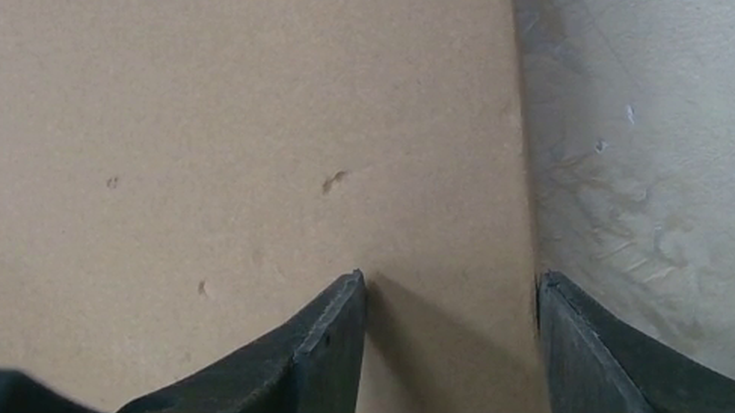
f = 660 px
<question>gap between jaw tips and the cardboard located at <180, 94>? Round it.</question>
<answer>8cm</answer>
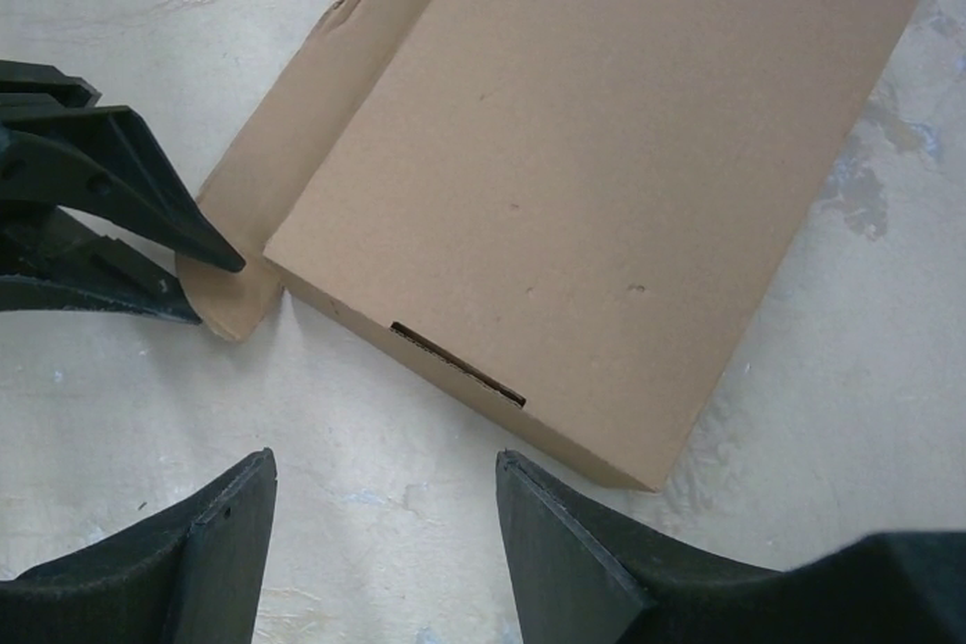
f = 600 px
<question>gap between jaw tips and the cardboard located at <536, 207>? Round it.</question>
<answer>14cm</answer>
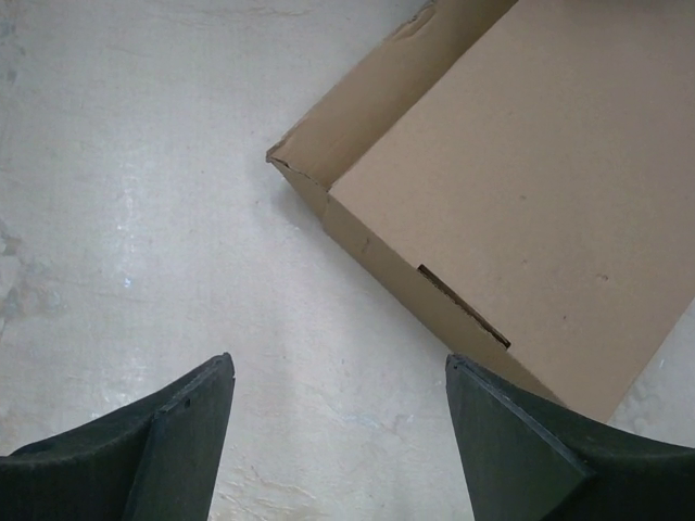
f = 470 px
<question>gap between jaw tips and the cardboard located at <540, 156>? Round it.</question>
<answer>18cm</answer>
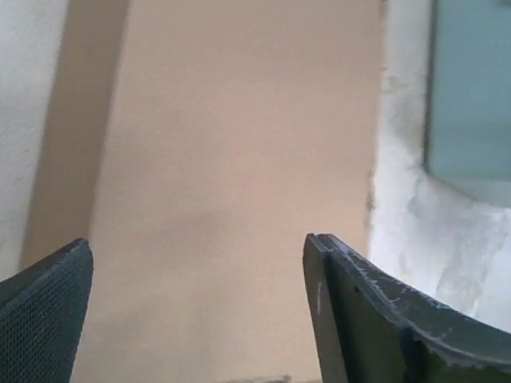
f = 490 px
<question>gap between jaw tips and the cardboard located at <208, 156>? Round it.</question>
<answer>7cm</answer>
